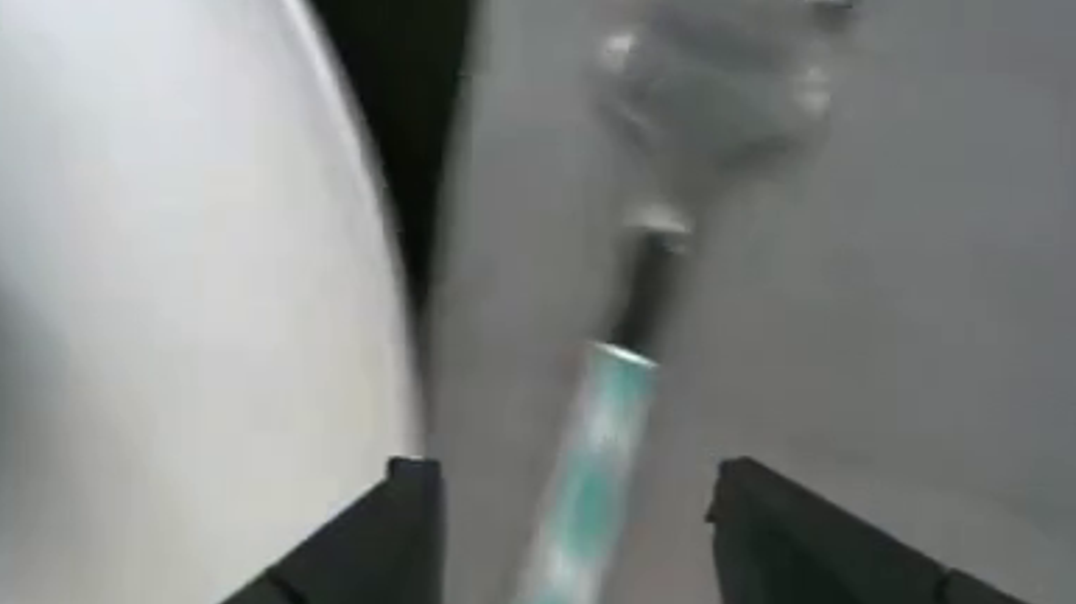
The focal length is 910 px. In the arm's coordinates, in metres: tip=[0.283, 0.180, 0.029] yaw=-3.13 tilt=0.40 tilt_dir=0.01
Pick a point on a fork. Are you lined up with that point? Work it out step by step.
Fork: at (588, 465)
Where the gripper would land: (672, 395)
Error right in the image ≈ -0.012 m
Error up in the image ≈ -0.014 m
Image right, in the arm's axes = (cos(yaw), sin(yaw)) = (cos(-3.13), sin(-3.13)) = (-1.000, -0.012)
Image up, in the arm's axes = (-sin(yaw), cos(yaw)) = (0.012, -1.000)
Move = error right × image right + error up × image up = -0.012 × (-1.000, -0.012) + (-0.014) × (0.012, -1.000) = (0.012, 0.014) m
New position = tip + move = (0.283, 0.180) + (0.012, 0.014) = (0.295, 0.194) m
Length of the move = √(0.012² + 0.014²) = 0.018 m
Lined up (within 0.02 m)? 0.018 < 0.02, so yes
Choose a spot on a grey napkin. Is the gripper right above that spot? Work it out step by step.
Grey napkin: at (1018, 275)
Where the gripper would land: (672, 395)
Error right in the image ≈ 0.044 m
Error up in the image ≈ 0.023 m
Image right, in the arm's axes = (cos(yaw), sin(yaw)) = (cos(-3.13), sin(-3.13)) = (-1.000, -0.012)
Image up, in the arm's axes = (-sin(yaw), cos(yaw)) = (0.012, -1.000)
Move = error right × image right + error up × image up = 0.044 × (-1.000, -0.012) + 0.023 × (0.012, -1.000) = (-0.044, -0.024) m
New position = tip + move = (0.283, 0.180) + (-0.044, -0.024) = (0.239, 0.156) m
Length of the move = √((-0.044)² + (-0.024)²) = 0.050 m
Lined up (within 0.02 m)? 0.050 ≥ 0.02, so no
